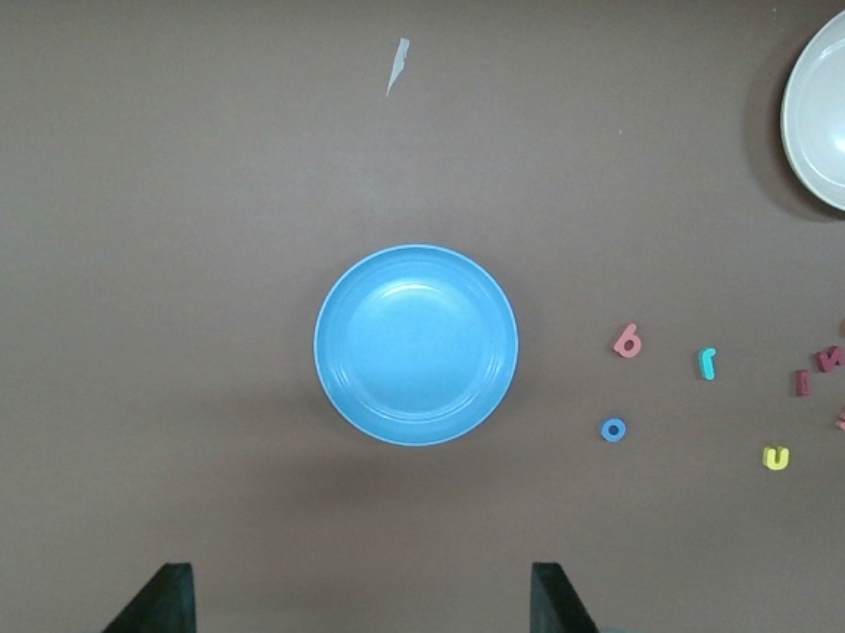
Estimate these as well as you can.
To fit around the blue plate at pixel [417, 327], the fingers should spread 197 mm.
